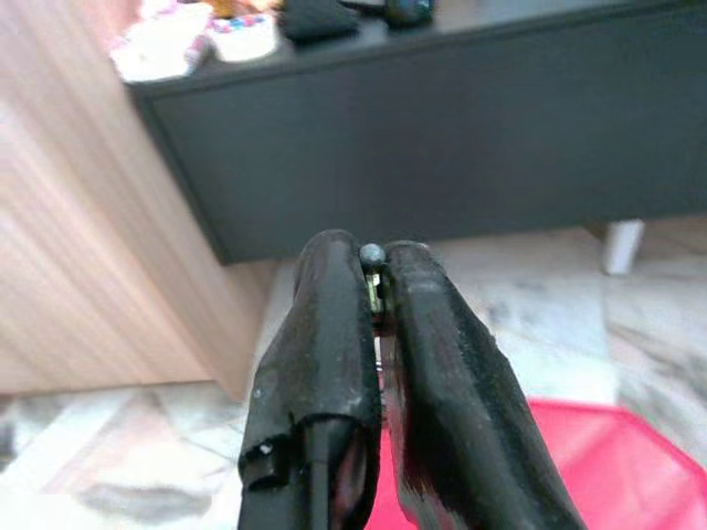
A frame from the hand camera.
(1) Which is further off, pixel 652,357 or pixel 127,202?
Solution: pixel 652,357
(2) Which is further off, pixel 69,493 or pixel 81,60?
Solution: pixel 69,493
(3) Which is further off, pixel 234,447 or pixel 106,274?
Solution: pixel 234,447
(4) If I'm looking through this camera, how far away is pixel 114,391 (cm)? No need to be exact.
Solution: 89
